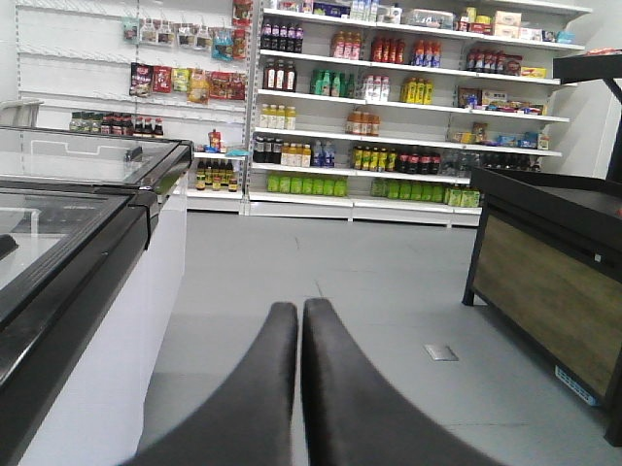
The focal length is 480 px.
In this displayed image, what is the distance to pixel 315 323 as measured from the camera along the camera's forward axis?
4.33 inches

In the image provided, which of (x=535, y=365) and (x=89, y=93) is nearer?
(x=535, y=365)

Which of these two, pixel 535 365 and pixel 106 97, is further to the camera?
pixel 106 97

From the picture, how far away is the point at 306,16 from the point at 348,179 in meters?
1.421

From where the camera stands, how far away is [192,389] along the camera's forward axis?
1685mm

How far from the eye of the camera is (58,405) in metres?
0.486

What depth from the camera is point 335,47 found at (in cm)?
394.3

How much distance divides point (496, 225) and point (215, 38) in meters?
2.738

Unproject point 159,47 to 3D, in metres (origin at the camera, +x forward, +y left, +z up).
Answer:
(3.931, 1.145, 1.348)

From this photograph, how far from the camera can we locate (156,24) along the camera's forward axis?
3863 mm

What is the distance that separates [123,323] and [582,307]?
167.3cm

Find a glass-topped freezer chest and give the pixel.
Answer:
(88, 223)

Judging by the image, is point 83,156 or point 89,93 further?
point 89,93

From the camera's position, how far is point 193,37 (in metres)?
3.930

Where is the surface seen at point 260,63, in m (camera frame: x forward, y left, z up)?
(4.022, 0.328, 1.245)

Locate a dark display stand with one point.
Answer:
(544,282)

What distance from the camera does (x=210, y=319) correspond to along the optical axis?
2185 mm

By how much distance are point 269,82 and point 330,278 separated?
1.802m

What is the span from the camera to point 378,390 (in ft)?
0.261
